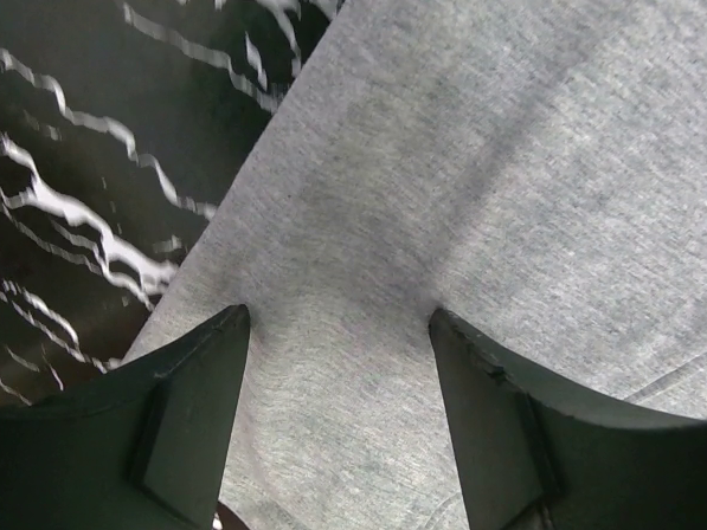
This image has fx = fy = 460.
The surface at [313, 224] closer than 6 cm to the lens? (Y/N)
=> N
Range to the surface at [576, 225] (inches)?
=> 5 in
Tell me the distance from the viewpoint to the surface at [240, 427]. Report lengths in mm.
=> 184 mm
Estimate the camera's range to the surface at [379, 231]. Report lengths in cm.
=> 14 cm
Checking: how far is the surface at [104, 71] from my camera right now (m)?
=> 0.13 m
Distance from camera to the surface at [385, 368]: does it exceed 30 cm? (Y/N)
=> N
